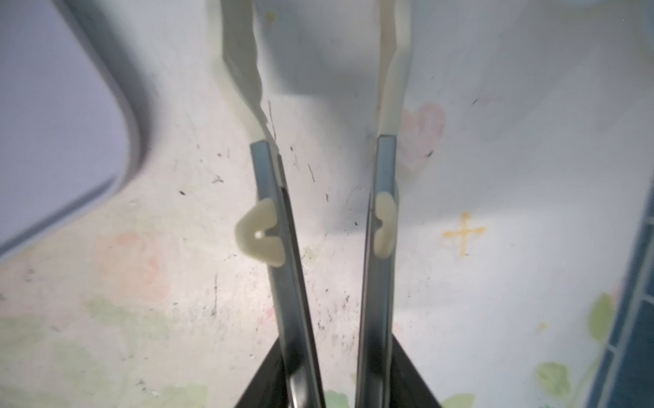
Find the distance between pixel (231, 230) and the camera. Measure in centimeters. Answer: 13.2
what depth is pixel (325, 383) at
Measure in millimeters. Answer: 163
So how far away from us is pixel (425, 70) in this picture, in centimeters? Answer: 11.8
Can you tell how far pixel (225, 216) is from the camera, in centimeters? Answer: 13.0
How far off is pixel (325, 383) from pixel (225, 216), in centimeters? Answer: 12.8
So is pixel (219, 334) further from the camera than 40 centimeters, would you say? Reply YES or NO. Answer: NO
